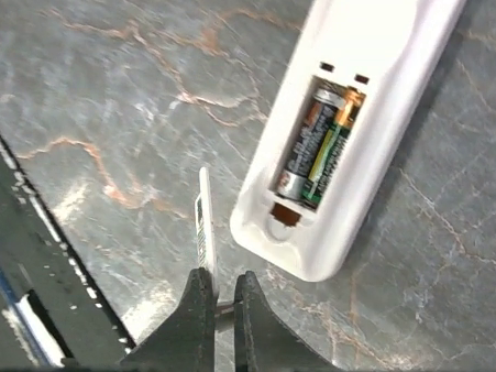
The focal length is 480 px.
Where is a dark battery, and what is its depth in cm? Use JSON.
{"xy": [323, 106], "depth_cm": 17.2}
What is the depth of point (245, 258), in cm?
21.5
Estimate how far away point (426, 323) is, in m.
0.18
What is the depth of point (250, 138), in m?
0.21
